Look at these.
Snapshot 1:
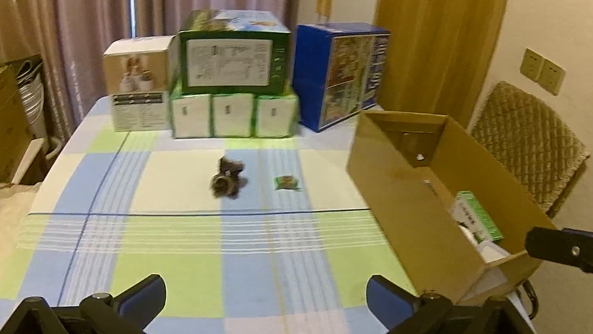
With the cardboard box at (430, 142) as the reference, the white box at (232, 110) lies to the left in the picture.
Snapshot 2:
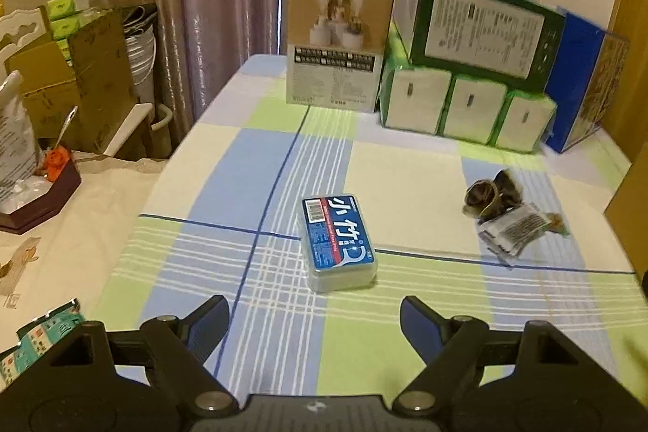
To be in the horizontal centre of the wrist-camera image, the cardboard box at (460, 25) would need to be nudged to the left.
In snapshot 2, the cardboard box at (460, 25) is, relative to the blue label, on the right.
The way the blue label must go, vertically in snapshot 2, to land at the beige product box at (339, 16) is up.
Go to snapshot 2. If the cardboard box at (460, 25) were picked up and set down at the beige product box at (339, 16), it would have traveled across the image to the left.
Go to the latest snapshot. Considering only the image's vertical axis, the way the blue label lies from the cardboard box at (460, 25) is down.
